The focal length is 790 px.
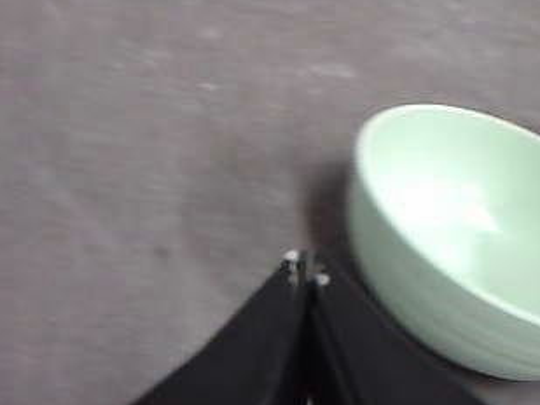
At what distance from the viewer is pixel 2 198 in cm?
31.1

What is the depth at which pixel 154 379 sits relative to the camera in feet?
0.885

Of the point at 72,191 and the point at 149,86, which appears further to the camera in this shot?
the point at 149,86

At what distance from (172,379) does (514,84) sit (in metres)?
0.520

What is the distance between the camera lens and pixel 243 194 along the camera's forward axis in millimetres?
362

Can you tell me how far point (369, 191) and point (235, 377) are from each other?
0.671 feet

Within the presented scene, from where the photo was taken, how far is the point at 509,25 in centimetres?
66.2

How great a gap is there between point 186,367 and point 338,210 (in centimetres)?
28.5

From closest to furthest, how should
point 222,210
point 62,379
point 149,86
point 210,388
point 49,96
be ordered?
point 210,388, point 62,379, point 222,210, point 49,96, point 149,86

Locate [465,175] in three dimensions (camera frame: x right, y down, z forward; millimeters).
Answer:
(93, -13, 375)

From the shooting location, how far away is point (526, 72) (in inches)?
23.31

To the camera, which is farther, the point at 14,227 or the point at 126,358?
the point at 14,227

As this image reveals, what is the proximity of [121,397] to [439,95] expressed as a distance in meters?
0.324

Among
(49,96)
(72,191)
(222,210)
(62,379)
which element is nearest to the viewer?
(62,379)

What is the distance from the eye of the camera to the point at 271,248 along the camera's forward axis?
0.338 metres

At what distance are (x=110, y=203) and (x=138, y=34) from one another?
0.499ft

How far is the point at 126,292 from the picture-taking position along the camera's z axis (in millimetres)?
295

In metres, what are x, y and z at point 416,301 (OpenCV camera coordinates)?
(0.053, 0.035, 0.288)

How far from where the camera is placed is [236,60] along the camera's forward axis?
1.503 feet

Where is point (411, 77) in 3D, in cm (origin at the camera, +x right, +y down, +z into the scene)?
(9.4, -8.3, 51.6)

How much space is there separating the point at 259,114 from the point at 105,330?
174 mm

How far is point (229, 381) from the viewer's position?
0.091 m

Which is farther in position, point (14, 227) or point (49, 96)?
point (49, 96)
